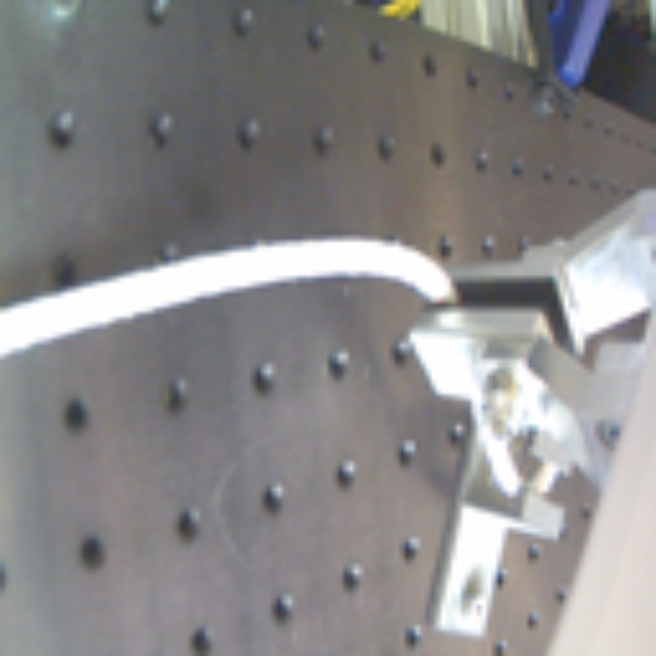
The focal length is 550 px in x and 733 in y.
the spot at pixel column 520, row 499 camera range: 6.5 inches
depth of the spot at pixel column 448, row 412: 7.2 inches
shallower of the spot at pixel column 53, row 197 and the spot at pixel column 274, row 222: the spot at pixel column 53, row 197
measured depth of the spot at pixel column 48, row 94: 4.3 inches
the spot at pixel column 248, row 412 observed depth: 5.5 inches
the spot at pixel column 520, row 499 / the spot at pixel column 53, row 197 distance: 5.9 inches
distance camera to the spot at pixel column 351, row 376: 6.2 inches
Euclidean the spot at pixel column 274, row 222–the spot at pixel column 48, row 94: 2.5 inches
